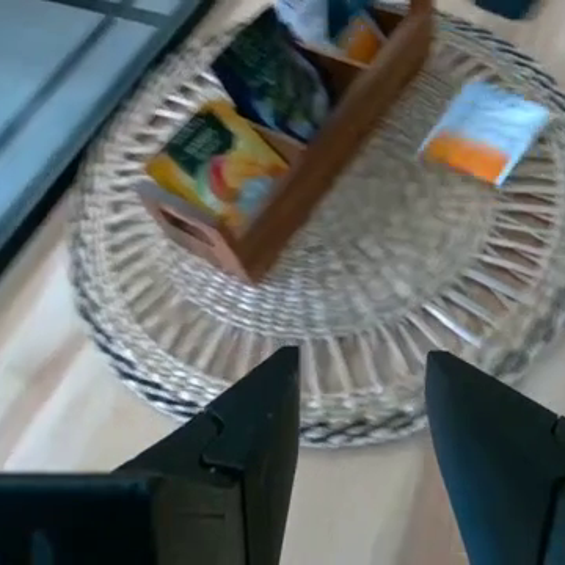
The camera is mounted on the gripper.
<question>How far forward until the jaws are level with the yellow sachet @ <215, 157>? Tell me briefly.</question>
<answer>Estimated 8.4 inches.</answer>
<question>Estimate the straight-line distance from the gripper tips to the brown wooden tray @ <339, 116>. Tell me briefly.</question>
<answer>About 9.9 inches straight-line.</answer>
<question>Before approaching the yellow sachet @ <215, 157>, how far must I move horizontally and vertically to be lined up? Answer in a sentence.</question>
<answer>You'd go 3.0 inches left and 1.0 inches up.</answer>
